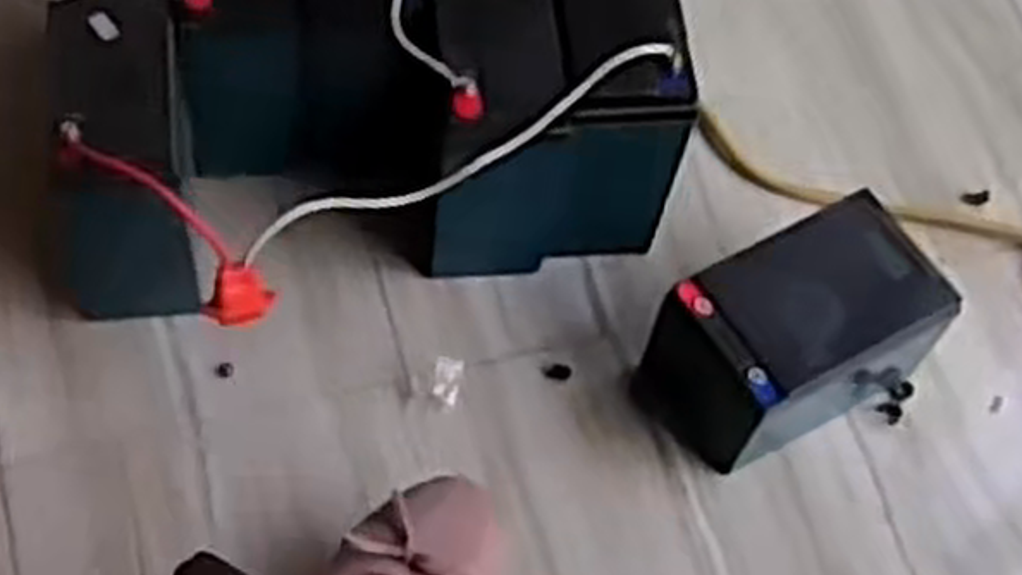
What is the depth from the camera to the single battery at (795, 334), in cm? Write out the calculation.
Edge pixels: (646, 415), (935, 266)
Physical span parallel to the image plane: about 20.5 cm
Span in the image = sqrt((935 - 646)^2 + (415 - 266)^2) = 325 px
Focal length: about 1380 px
Depth = focal length * physical span / span in the image = 1380 * 20.5 / 325 = 87.0 cm
